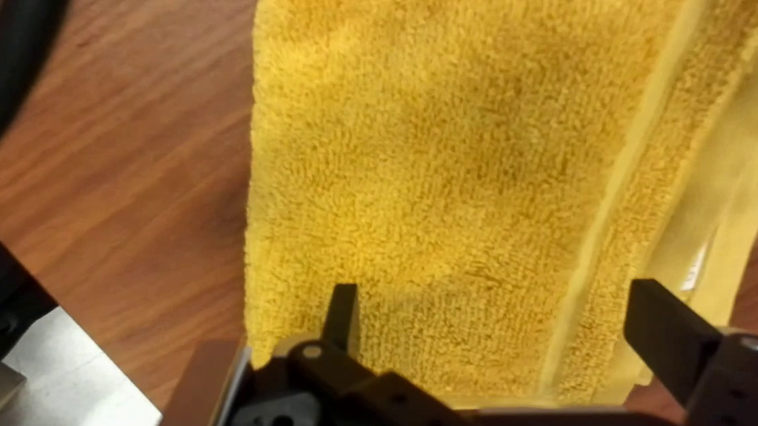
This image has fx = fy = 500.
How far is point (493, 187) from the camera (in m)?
0.17
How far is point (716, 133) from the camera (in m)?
0.17
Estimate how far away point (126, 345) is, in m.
0.19
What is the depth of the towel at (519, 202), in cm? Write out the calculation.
Physical size: about 17.7 cm
Endpoints: (249, 202), (748, 202)
Size in the image = 748 - 249 = 499 px
Depth = focal length * physical size / size in the image = 500 * 17.7 / 499 = 17.7 cm
